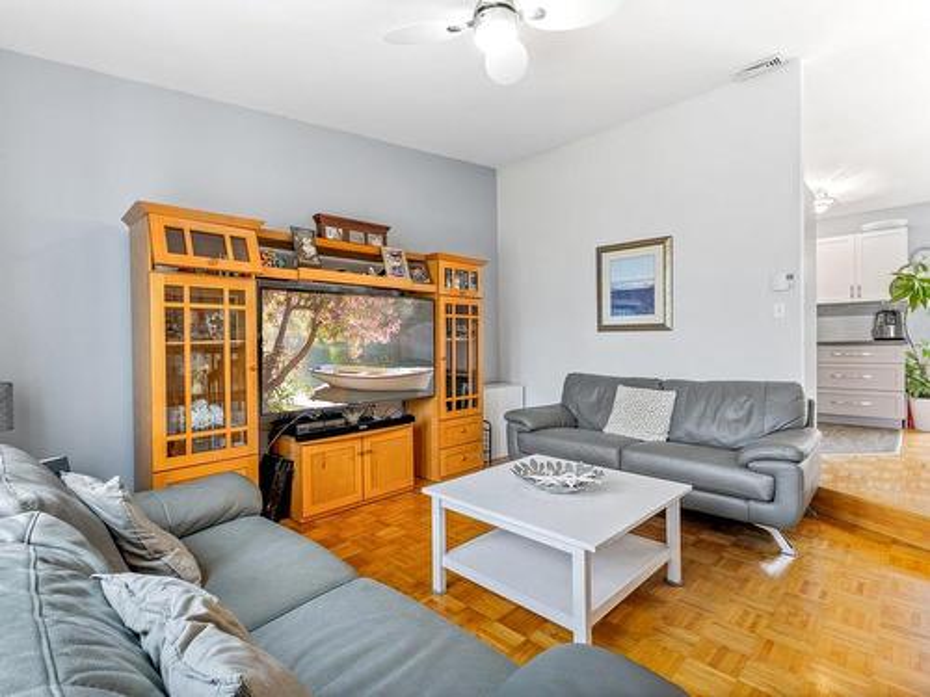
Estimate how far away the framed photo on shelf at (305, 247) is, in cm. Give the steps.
Edge pixels: (300, 227), (309, 266)
True size ≈ 24.7 cm
Size in the image = √((309 − 300)² + (266 − 227)²) = 40 px
Focal length ≈ 490 px
Depth = focal length × true size ÷ size in the image = 490 × 24.7 ÷ 40 = 302.6 cm
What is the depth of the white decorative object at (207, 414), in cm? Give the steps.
Edge pixels: (190, 414), (224, 414)
True size ≈ 17.8 cm
Size in the image = 224 − 190 = 34 px
Depth = focal length × true size ÷ size in the image = 490 × 17.8 ÷ 34 = 256.5 cm
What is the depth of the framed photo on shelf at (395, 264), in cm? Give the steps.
Edge pixels: (394, 247), (394, 277)
True size ≈ 20.2 cm
Size in the image = 277 − 247 = 30 px
Depth = focal length × true size ÷ size in the image = 490 × 20.2 ÷ 30 = 329.9 cm
